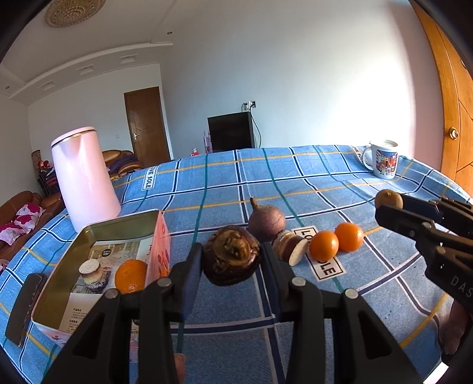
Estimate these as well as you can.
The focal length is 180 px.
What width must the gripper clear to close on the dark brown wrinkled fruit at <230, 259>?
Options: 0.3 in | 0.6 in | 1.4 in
1.4 in
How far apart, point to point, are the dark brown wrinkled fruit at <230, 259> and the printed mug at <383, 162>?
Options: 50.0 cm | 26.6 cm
50.0 cm
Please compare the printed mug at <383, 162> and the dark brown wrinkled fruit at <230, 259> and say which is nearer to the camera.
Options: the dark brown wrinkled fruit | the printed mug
the dark brown wrinkled fruit
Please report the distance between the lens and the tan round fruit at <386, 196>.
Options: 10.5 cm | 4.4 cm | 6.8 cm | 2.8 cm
10.5 cm
